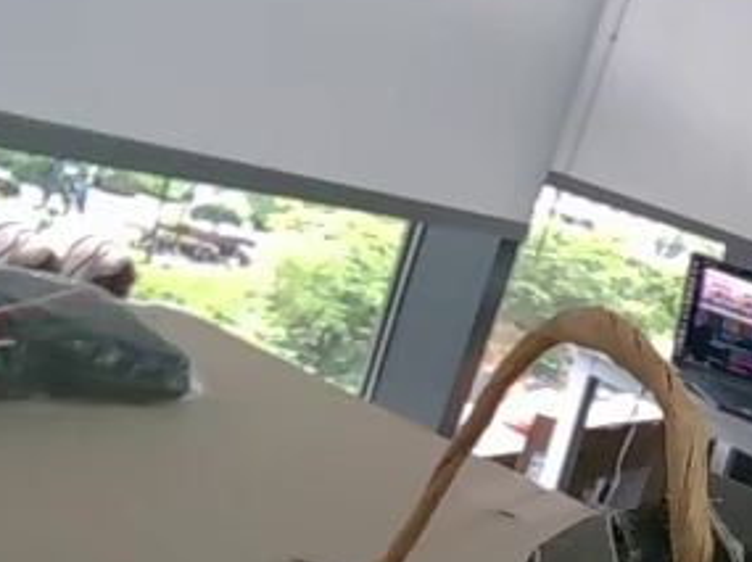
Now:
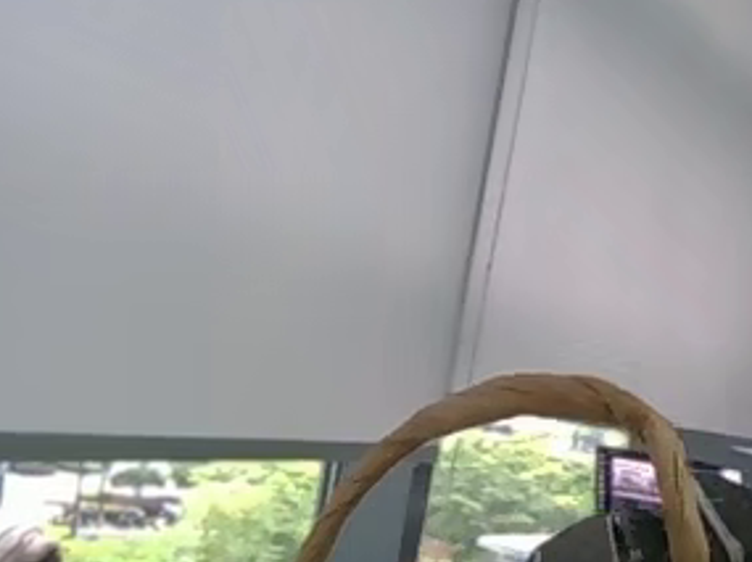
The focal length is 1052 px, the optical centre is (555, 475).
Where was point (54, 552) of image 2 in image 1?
[128, 269]
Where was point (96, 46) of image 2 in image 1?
out of view
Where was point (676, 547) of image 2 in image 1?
on the gripper
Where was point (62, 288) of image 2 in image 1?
out of view
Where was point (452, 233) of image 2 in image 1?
out of view
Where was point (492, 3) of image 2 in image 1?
out of view
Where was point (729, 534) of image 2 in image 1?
on the gripper
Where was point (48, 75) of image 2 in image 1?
out of view
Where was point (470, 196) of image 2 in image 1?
out of view
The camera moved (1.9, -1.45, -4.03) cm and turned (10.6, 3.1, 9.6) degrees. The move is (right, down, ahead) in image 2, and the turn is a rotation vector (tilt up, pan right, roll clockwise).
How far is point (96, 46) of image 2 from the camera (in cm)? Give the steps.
In image 1: out of view, so can't triangulate
Depth ~ 107.4 cm
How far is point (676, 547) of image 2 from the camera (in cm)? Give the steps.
In image 1: it moves with the camera, so can't triangulate
Depth ~ 7.7 cm
